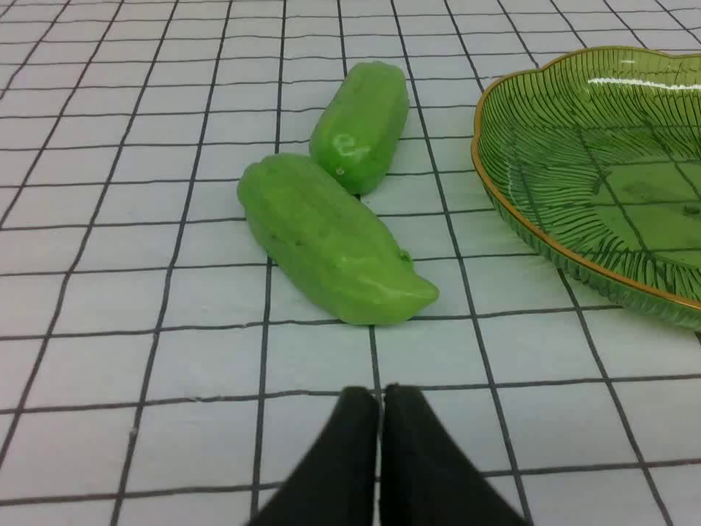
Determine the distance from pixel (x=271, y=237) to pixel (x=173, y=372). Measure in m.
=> 0.073m
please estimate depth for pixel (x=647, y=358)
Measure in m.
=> 0.281m
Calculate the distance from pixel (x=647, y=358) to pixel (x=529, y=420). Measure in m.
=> 0.065m
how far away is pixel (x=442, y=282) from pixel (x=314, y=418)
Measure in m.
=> 0.097m
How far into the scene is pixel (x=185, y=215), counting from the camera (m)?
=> 0.359m
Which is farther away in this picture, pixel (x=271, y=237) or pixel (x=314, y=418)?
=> pixel (x=271, y=237)
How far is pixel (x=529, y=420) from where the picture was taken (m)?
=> 0.258m
